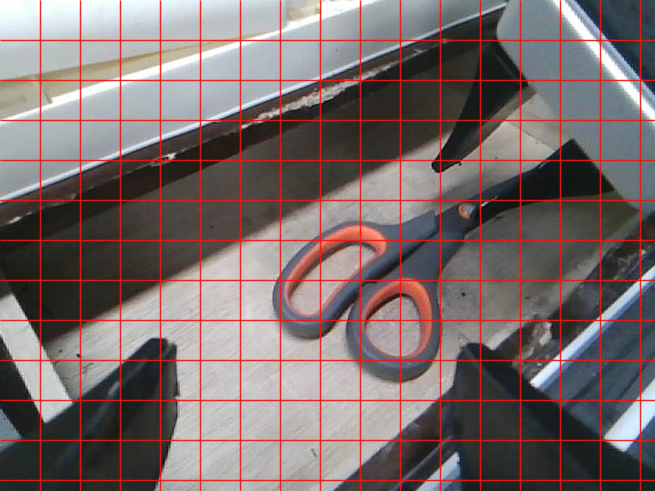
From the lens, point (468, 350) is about 11.0 cm away.
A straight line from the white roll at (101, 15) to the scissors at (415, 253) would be 17.4 cm long.
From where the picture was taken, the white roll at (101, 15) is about 16.5 cm away.
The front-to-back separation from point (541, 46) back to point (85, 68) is 3.6 cm.
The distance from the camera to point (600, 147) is 14.3 cm.
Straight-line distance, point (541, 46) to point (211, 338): 17.4 cm.
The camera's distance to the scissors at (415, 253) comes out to 27.9 cm.
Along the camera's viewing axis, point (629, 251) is 21.1 cm out.
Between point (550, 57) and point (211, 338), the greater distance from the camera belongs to point (211, 338).
